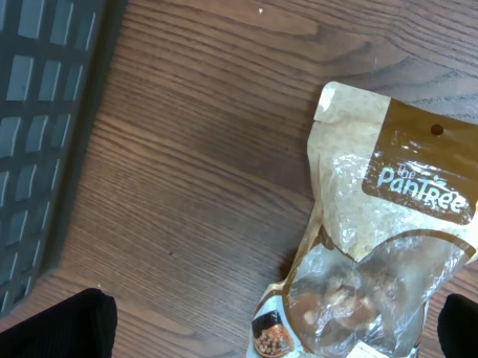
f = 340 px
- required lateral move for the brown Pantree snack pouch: right
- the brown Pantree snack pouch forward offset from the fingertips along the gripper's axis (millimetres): 122
